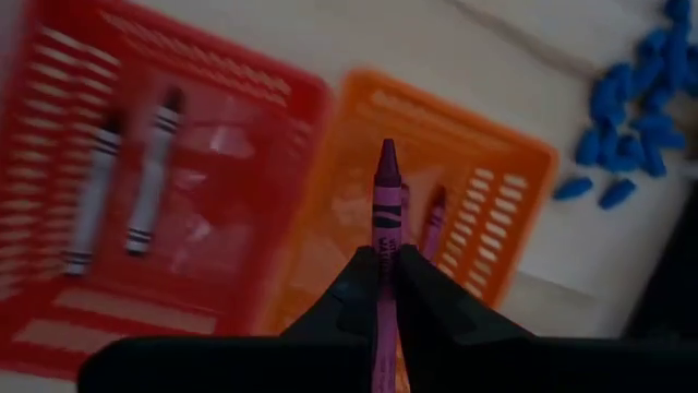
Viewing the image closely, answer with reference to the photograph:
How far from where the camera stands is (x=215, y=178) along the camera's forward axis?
19.2 cm

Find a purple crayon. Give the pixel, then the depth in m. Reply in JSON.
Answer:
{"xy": [384, 236], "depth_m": 0.097}

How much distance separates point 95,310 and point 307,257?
11.0 cm

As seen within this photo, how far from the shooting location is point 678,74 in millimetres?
219

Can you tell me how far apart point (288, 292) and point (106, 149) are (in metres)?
0.122

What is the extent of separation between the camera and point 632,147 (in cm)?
22.5

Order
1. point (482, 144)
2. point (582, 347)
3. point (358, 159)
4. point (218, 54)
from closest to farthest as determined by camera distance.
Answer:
point (582, 347) → point (218, 54) → point (482, 144) → point (358, 159)

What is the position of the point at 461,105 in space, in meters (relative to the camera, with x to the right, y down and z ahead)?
(0.064, -0.055, 0.209)

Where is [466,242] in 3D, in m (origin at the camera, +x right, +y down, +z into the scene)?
(0.066, 0.026, 0.207)

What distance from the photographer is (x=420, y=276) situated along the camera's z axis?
3.19 inches

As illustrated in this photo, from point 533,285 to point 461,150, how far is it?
11.2 centimetres

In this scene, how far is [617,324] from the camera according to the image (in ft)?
0.845

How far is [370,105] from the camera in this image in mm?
177

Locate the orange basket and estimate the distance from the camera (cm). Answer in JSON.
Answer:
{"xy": [479, 179], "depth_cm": 21.2}

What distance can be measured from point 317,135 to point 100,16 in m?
0.094

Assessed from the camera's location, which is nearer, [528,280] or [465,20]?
[465,20]

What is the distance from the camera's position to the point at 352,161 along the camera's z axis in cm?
20.3

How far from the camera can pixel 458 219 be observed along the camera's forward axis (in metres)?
0.217

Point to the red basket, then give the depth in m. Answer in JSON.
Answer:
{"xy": [228, 98], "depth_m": 0.186}

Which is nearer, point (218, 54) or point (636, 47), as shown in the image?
point (218, 54)
